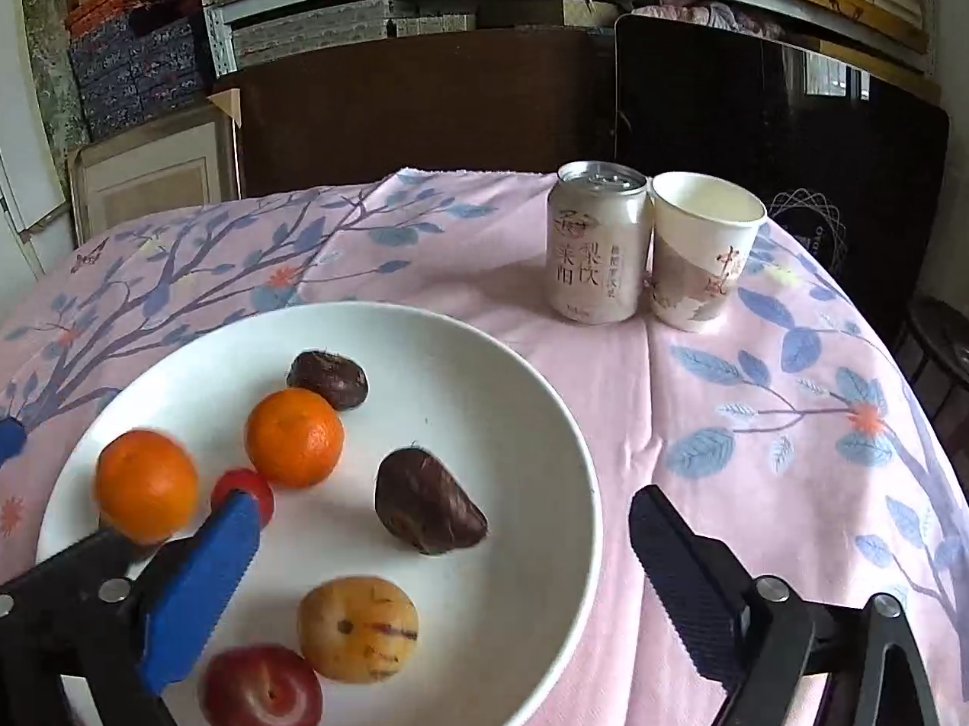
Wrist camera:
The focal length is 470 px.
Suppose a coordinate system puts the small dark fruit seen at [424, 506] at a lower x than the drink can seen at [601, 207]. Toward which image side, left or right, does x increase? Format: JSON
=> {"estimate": "right"}
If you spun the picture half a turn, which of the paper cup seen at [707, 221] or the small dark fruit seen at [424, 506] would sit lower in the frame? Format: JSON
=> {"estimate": "the paper cup"}
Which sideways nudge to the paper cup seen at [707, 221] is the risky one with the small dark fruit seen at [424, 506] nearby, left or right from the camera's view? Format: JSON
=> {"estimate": "left"}
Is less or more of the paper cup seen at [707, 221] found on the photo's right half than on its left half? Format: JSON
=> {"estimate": "more"}
